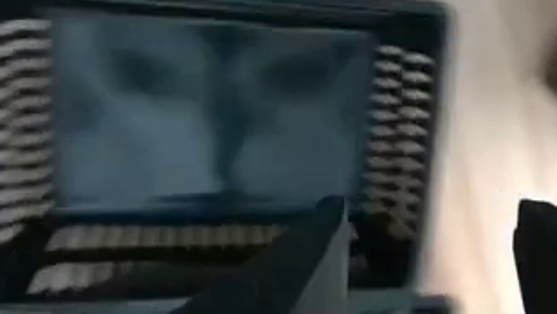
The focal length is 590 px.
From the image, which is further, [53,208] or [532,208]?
[53,208]

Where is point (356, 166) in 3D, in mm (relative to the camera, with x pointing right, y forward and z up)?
(36, 264, -4)

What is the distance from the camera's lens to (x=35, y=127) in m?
0.24

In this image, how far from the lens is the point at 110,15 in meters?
0.24

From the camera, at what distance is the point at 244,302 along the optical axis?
0.07m

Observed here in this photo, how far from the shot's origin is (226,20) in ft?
0.79

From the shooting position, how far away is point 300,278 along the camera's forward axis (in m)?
0.07

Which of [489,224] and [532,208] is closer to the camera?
[532,208]

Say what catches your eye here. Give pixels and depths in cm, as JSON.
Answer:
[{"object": "small black slotted tray", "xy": [200, 141], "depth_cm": 25.4}]

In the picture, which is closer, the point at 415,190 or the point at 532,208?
the point at 532,208

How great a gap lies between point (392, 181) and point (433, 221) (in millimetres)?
36

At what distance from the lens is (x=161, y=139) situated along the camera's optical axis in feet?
0.83

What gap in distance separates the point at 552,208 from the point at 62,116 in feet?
0.66

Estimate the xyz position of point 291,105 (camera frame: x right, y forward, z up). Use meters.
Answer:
(0.006, 0.252, 0.022)

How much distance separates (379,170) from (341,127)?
0.088 feet

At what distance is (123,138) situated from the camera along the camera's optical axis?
0.25m

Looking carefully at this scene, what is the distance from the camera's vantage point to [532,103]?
0.872ft

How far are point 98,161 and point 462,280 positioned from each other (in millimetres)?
180
